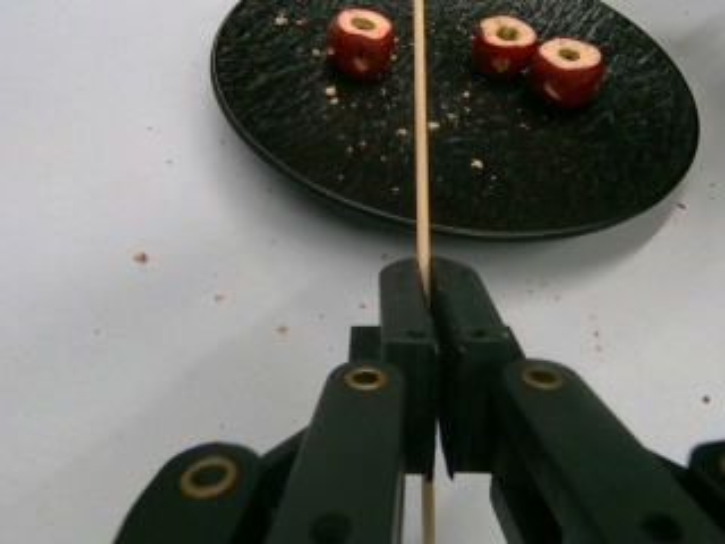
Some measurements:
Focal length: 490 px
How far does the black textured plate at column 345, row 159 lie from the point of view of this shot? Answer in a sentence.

In this image, the depth of the black textured plate at column 345, row 159 is roughly 0.180 metres.

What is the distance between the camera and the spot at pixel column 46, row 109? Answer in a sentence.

The spot at pixel column 46, row 109 appears at a camera distance of 0.211 metres.

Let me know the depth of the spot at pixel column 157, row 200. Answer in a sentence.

The z-distance from the camera to the spot at pixel column 157, row 200 is 0.184 metres.

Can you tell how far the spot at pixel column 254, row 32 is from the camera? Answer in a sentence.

Measured from the camera, the spot at pixel column 254, row 32 is 0.219 metres away.

